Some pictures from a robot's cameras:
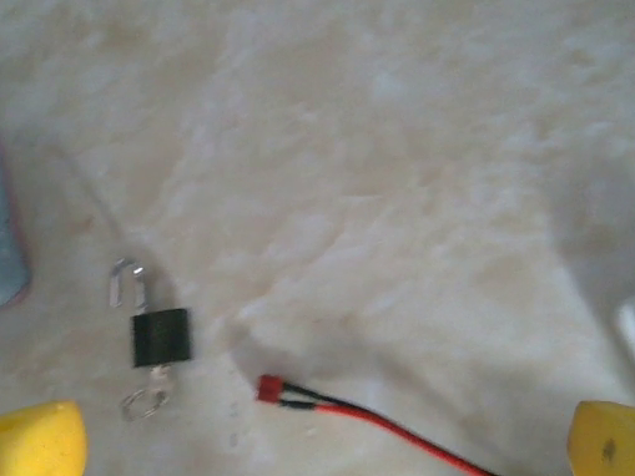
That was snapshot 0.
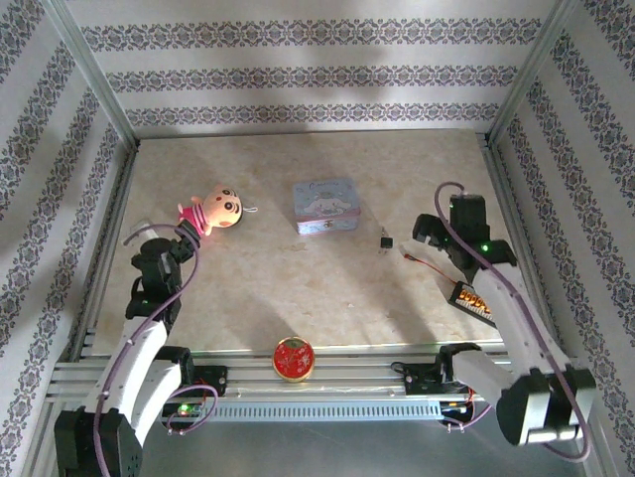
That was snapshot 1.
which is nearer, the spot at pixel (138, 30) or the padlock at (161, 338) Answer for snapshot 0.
the padlock at (161, 338)
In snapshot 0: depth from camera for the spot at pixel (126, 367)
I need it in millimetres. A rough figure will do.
268mm
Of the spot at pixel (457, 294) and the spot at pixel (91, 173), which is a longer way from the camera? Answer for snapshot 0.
the spot at pixel (91, 173)
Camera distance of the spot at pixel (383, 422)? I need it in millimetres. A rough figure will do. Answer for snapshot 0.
230mm
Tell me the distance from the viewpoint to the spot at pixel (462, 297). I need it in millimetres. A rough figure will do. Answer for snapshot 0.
250mm
